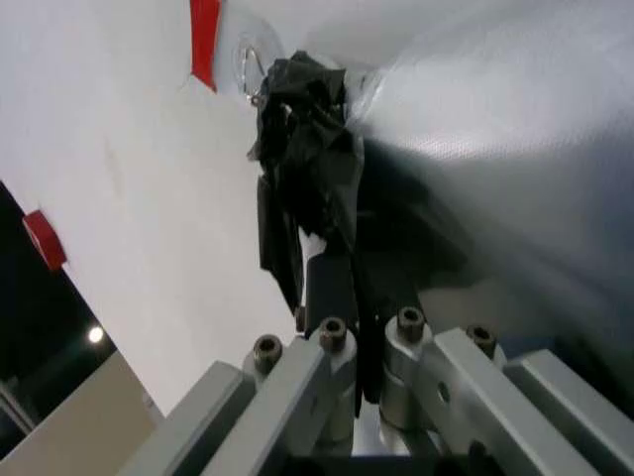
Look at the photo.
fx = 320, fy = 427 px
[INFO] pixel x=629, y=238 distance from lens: 0.102 meters
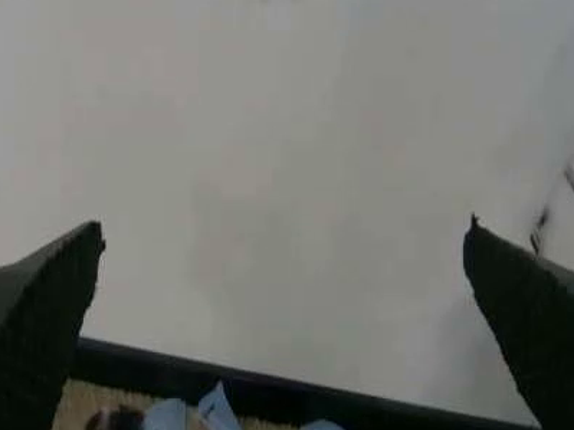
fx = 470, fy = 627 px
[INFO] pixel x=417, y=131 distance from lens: 0.421 meters
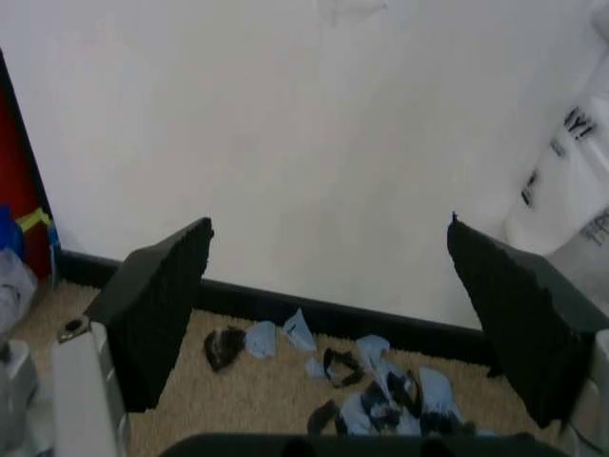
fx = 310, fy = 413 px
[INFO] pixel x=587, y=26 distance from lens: 0.321 meters
